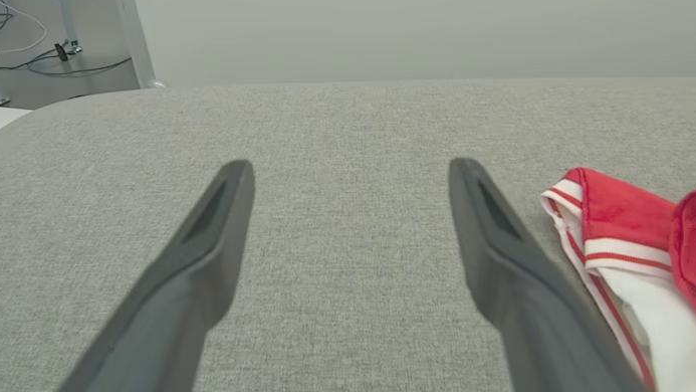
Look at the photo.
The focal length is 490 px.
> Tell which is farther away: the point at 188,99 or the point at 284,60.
The point at 284,60
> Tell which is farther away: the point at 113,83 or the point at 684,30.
The point at 113,83
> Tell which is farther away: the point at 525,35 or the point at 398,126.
The point at 525,35
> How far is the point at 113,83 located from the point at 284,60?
Approx. 32.5 inches
